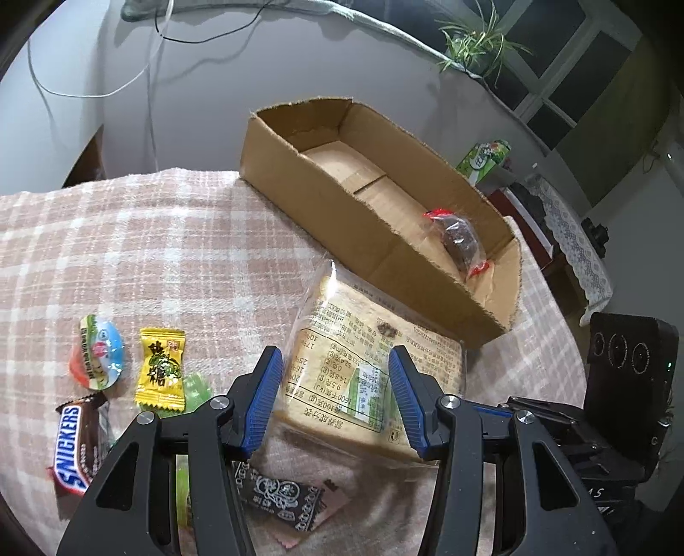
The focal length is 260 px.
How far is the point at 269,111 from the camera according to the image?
0.595 ft

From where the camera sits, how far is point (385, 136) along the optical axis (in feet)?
0.91

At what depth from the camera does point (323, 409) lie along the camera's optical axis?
110 mm

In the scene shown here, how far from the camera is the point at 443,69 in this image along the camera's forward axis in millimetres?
470

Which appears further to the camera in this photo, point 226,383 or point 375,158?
point 375,158

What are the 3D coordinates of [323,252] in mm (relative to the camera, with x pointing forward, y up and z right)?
(207, 26, -11)

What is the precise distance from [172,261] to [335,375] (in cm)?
12.9

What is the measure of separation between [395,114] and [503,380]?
68.4 centimetres

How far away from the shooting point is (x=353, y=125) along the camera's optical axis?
0.28 m

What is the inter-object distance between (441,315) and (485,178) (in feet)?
2.76

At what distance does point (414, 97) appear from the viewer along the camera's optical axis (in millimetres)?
557

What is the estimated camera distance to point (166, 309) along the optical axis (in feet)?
0.45

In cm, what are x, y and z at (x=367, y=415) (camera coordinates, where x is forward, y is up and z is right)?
(11.7, -6.4, 1.5)

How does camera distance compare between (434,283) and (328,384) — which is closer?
(328,384)

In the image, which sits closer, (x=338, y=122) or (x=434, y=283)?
(x=434, y=283)

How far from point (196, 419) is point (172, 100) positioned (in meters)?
0.64

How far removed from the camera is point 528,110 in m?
1.33
